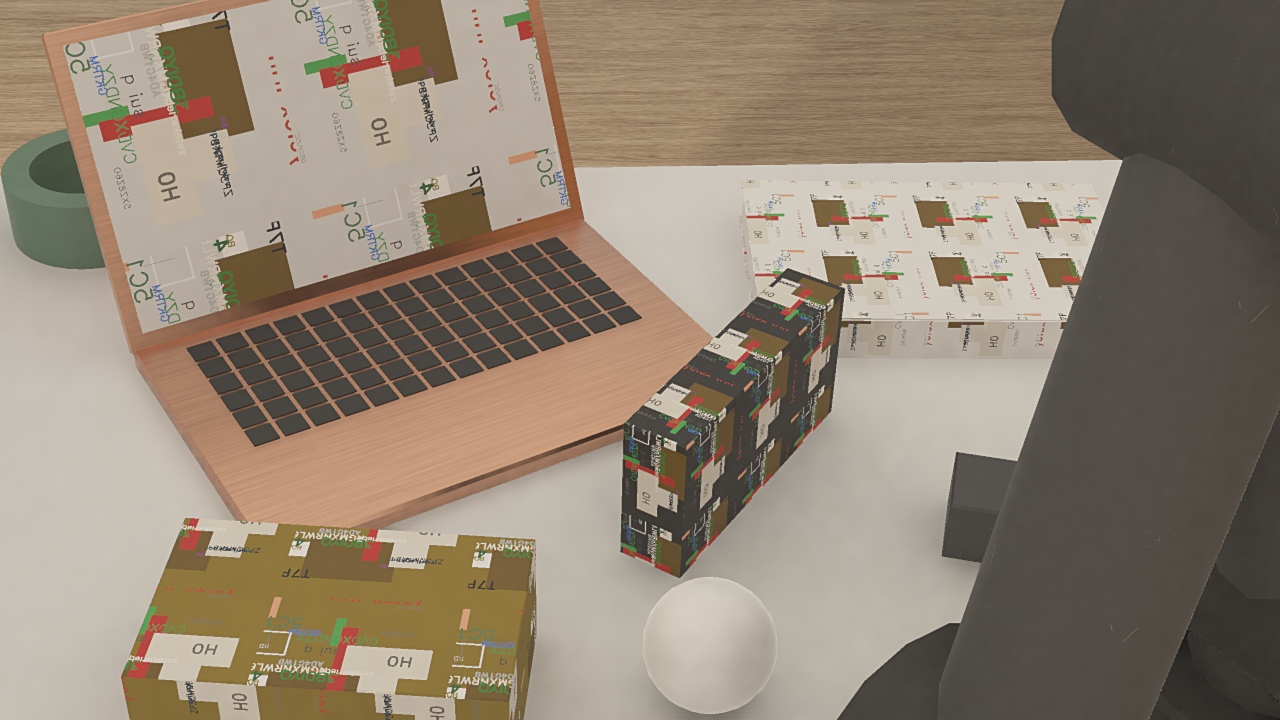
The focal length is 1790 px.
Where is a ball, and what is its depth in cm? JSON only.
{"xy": [709, 645], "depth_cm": 85.3}
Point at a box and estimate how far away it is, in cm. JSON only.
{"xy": [335, 626], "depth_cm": 84.2}
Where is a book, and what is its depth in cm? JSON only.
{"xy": [929, 260], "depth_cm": 118.1}
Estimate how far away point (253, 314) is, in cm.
114.0
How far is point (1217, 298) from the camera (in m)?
0.620
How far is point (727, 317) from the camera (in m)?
1.174
